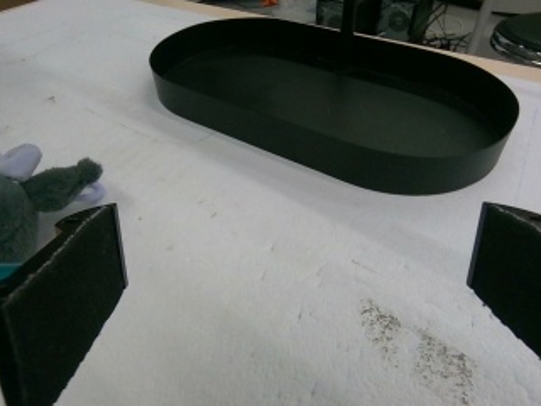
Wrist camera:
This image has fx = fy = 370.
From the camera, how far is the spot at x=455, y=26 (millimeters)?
1880 mm
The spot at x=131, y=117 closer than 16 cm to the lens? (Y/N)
N
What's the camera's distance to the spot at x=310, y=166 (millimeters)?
245 mm
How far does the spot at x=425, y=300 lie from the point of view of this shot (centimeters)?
17.5 cm
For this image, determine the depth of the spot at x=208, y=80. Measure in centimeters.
34.1 cm
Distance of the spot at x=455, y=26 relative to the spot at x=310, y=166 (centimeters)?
206.2 cm
